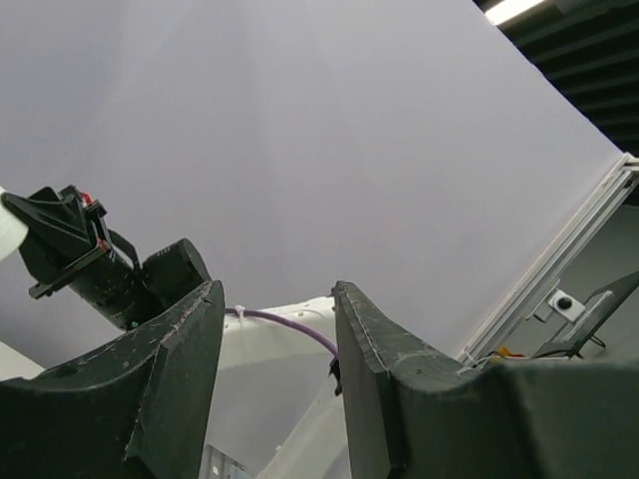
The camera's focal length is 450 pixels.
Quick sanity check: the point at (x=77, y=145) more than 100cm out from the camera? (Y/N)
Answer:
N
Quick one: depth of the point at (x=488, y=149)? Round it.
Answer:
In camera coordinates, the point at (x=488, y=149) has a depth of 83cm.
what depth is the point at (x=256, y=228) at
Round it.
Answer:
The estimated depth of the point at (x=256, y=228) from the camera is 79cm.
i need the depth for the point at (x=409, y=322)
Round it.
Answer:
Measured from the camera, the point at (x=409, y=322) is 86cm away.
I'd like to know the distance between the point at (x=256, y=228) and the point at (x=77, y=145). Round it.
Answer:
The distance separating the point at (x=256, y=228) and the point at (x=77, y=145) is roughly 33cm.
